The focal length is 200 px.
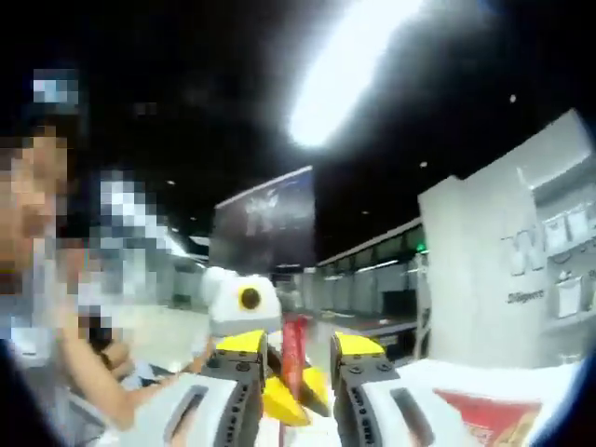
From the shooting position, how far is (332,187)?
8.424 ft

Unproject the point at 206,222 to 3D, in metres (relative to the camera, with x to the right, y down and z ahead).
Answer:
(-1.846, -0.371, 3.589)

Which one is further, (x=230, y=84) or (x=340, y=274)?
(x=340, y=274)

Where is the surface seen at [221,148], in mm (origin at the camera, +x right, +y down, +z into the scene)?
(-881, -1043, 1920)

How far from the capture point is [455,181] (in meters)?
1.78

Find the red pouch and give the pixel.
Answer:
(294,358)

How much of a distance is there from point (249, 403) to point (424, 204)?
286.3cm

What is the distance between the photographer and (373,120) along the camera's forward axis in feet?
4.89

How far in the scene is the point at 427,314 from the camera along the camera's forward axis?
1.94m

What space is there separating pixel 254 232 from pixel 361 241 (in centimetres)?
391.0

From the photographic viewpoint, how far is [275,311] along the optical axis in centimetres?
20.4

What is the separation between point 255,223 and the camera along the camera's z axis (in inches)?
27.62

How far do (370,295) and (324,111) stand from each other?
385.0cm

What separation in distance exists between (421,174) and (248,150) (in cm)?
213.0

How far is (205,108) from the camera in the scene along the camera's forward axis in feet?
4.56

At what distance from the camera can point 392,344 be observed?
188.9 centimetres

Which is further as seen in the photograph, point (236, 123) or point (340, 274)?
point (340, 274)

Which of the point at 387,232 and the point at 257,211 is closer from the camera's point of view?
the point at 257,211
